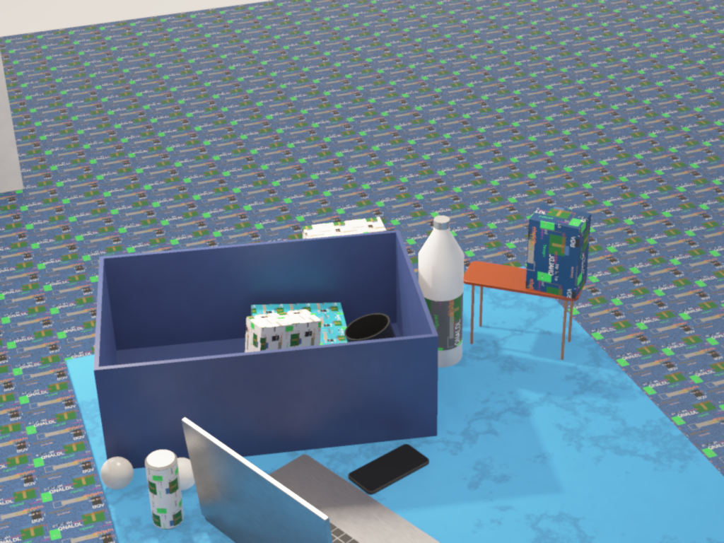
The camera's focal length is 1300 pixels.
> What depth would a depth sensor at the camera report for the phone at column 388, row 469?
A: 27 centimeters B: 113 centimeters C: 56 centimeters D: 232 centimeters
D
> I need to know which is nearer the camera, point column 242, row 295 or the ball at column 117, row 473.
A: the ball at column 117, row 473 B: point column 242, row 295
A
> the camera and the box at column 282, row 331 less than 500 centimeters apart?
A: Yes B: No
A
> Less than 620 centimeters between the lens and the bottle at column 444, row 288?
A: No B: Yes
B
> Quick check: how far is the bottle at column 444, row 288 from point column 317, row 501?
A: 105 centimeters B: 51 centimeters C: 217 centimeters D: 25 centimeters
B
